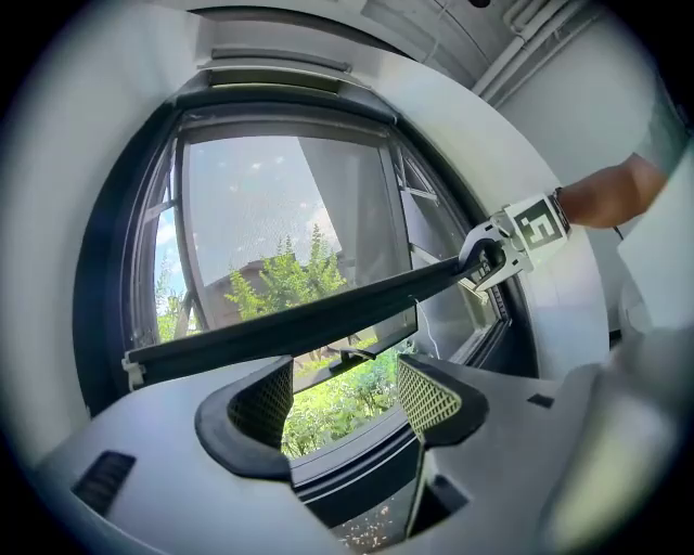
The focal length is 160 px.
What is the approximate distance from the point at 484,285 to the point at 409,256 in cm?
35.3

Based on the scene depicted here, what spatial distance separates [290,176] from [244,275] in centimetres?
30.1

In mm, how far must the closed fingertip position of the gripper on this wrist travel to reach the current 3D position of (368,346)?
504

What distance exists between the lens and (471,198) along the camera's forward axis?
38.8cm

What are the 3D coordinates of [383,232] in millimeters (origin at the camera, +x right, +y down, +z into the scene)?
(132, -168, 592)

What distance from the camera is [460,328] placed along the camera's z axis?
51.5 cm

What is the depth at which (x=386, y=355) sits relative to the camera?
702 mm

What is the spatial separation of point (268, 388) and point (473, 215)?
0.563m

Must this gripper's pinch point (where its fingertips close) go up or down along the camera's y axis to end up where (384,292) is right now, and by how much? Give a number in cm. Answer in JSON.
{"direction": "up", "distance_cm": 3.5}

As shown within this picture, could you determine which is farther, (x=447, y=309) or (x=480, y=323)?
(x=447, y=309)

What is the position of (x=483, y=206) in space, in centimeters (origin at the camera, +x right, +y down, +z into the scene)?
(39.6, -20.8, 37.8)

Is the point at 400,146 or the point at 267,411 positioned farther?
the point at 400,146

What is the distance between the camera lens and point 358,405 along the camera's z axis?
0.464 m

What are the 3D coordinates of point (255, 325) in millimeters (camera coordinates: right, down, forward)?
(-84, 44, 134)

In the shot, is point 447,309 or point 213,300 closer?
point 213,300

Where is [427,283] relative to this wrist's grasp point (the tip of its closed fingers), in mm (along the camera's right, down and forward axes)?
(114, -44, 126)

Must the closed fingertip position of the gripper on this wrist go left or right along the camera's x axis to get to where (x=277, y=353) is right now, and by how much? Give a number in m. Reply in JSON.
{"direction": "left", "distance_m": 0.075}

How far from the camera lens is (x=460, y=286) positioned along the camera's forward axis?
18.19 inches

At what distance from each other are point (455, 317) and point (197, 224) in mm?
824

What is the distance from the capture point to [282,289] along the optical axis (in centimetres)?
41.7

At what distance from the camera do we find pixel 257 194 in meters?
0.369

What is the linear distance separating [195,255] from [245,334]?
12.95 inches

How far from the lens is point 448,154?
1.345ft

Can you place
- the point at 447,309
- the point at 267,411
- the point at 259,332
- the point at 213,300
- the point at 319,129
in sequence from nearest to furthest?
the point at 267,411, the point at 259,332, the point at 213,300, the point at 319,129, the point at 447,309

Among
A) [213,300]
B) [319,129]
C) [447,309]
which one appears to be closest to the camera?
[213,300]

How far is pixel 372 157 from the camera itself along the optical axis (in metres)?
0.548

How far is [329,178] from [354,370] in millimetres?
737
